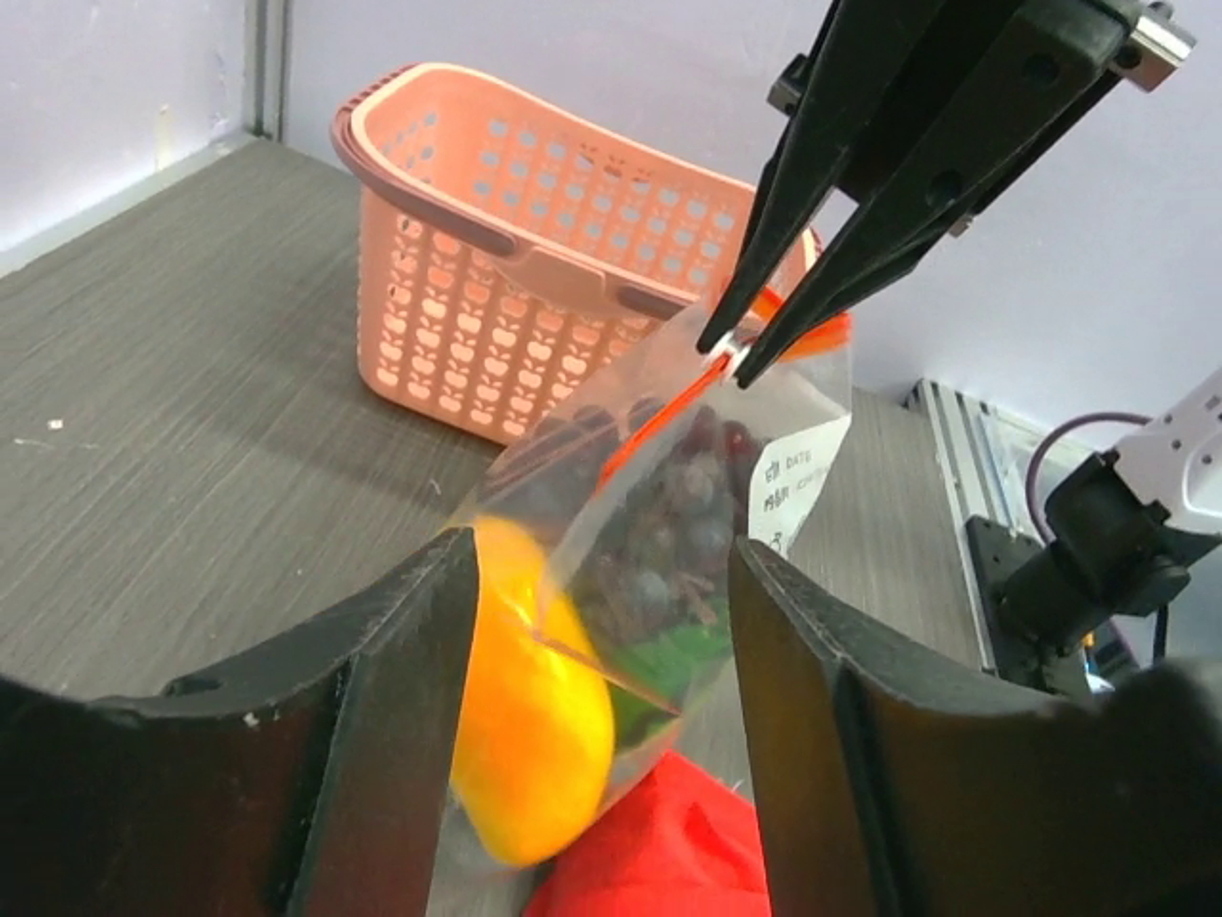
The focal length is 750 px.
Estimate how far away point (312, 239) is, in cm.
61.3
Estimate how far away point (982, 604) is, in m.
0.57
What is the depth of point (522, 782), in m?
0.25
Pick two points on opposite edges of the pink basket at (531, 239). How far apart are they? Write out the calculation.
Real size ≈ 23.5 cm
Edge pixels: (439, 418), (566, 115)
Apparent size = √((566 − 439)² + (418 − 115)²) = 329 px
